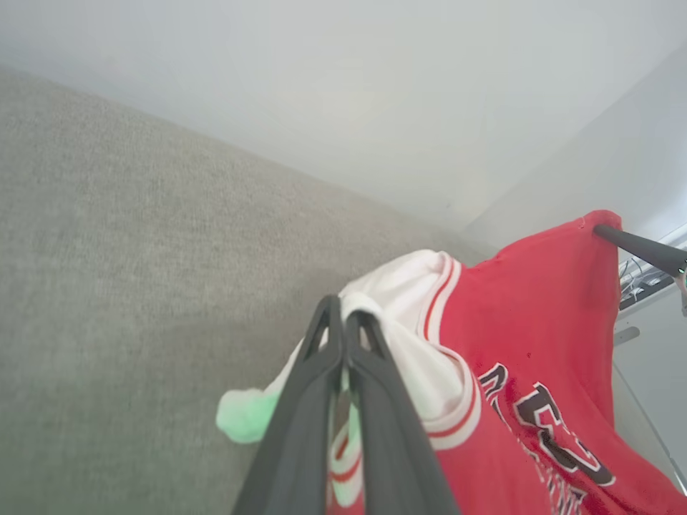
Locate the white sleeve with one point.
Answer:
(406, 300)

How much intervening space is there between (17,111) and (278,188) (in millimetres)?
176

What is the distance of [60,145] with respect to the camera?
21.0 cm

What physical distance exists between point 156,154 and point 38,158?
6.9 cm

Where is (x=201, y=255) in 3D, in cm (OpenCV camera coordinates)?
(-8.6, -0.1, 21.4)

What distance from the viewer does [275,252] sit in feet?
0.815

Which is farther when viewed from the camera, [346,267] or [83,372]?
[346,267]

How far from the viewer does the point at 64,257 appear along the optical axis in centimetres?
17.1

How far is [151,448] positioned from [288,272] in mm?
126

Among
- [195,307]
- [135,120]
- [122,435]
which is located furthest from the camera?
[135,120]

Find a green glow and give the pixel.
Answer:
[245, 418]

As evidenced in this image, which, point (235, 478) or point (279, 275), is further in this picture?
point (279, 275)

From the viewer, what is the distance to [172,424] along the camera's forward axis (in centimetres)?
15.3

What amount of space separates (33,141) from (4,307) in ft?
0.375

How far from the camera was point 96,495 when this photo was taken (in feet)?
0.417

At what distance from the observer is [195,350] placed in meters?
0.177

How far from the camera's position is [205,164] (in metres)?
0.268

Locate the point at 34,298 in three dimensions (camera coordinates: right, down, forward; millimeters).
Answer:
(-138, 18, 153)

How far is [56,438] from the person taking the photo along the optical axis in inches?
5.13
